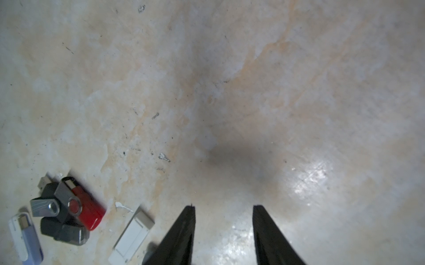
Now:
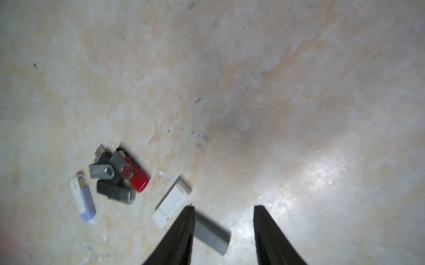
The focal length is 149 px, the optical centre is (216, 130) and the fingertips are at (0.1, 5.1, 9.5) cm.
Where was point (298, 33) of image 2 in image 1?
[260, 35]
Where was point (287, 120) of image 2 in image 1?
[256, 134]
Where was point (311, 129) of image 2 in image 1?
[283, 143]
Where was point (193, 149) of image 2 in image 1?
[153, 173]
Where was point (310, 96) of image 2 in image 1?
[280, 105]
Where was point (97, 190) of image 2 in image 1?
[41, 231]
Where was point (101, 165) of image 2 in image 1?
[43, 200]
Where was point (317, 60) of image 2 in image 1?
[284, 64]
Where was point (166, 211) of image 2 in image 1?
[124, 251]
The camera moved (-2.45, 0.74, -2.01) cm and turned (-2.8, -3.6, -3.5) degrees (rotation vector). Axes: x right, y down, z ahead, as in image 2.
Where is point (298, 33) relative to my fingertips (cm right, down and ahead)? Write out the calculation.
Match in image 1: (260, 35)
Lens distortion: small
Corrected for the turn = (260, 35) rotated by (2.8, 3.6, 3.5) degrees = (278, 25)
Parallax in x = 278 − 298 = -20 px
Pixels from centre = 278 − 216 = 62 px
Depth = (focal length × move right − pixels from centre × move ahead) ÷ parallax = (149 × (-2.45) − 62 × (-2.01)) ÷ (-20) = (-365.05 − (-124.62)) ÷ (-20) = -240.43 ÷ (-20) = 12.0 cm
Right of the camera ≈ 6.6 cm
Down from the camera ≈ -7.3 cm
Offset = (right, down, depth) − fingertips = (6.6, -7.3, 12.0) − (0.1, 5.1, 9.5) = (6.5, -12.4, 2.5) cm
Between the fingers? no
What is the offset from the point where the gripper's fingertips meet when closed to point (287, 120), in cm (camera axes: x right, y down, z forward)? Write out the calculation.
Match in image 1: (256, 134)
Lens distortion: small
Corrected for the turn = (256, 134) rotated by (2.8, 3.6, 3.5) degrees = (266, 129)
Parallax in x = 266 − 287 = -21 px
Pixels from centre = 266 − 216 = 50 px
Depth = (focal length × move right − pixels from centre × move ahead) ÷ parallax = (149 × (-2.45) − 50 × (-2.01)) ÷ (-21) = (-365.05 − (-100.5)) ÷ (-21) = -264.55 ÷ (-21) = 12.6 cm
Right of the camera = (x − centre x) × depth ÷ focal length = (287 − 216) × 12.6 ÷ 149 = 6.0 cm
Down from the camera = (y − centre y) × depth ÷ focal length = (120 − 130) × 12.6 ÷ 149 = -0.8 cm
Offset = (right, down, depth) − fingertips = (6.0, -0.8, 12.6) − (0.1, 5.1, 9.5) = (5.9, -5.9, 3.1) cm
Between the fingers? no
